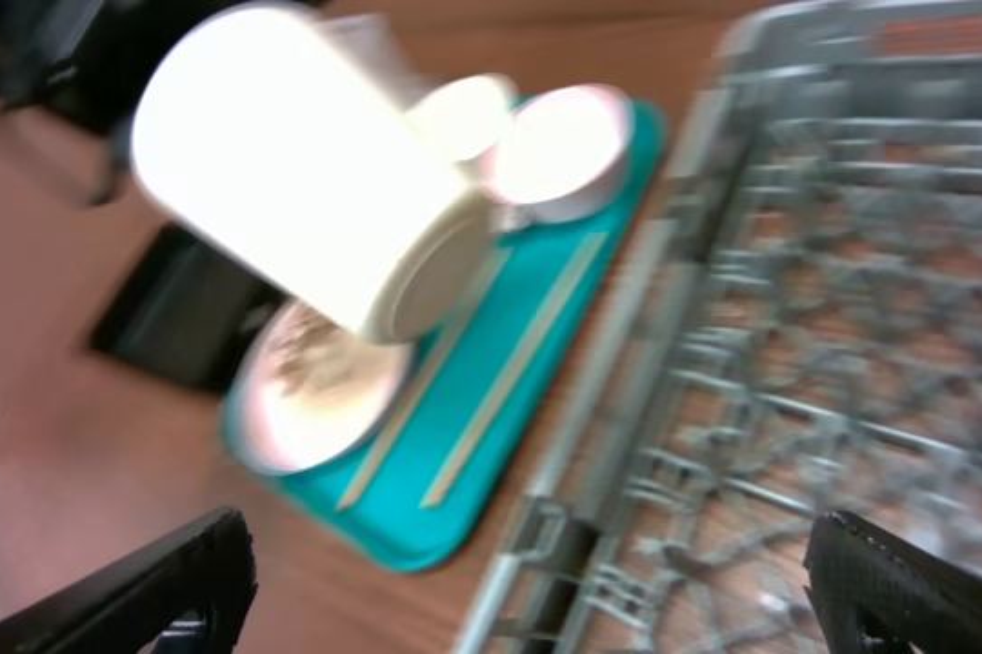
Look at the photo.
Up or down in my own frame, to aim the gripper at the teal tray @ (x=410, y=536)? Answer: Down
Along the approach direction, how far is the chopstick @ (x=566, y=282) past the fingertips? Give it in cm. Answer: 36 centimeters
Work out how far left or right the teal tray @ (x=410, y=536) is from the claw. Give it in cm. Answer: 9 centimeters to the left
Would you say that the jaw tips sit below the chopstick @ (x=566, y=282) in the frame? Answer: Yes
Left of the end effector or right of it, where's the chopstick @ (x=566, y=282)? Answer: Right
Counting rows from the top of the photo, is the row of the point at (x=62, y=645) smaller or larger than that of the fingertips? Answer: Larger
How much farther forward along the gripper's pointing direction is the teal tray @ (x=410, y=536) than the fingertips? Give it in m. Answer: 0.24 meters
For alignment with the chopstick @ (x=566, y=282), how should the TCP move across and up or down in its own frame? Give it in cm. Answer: 2 centimeters to the right, then 9 centimeters down
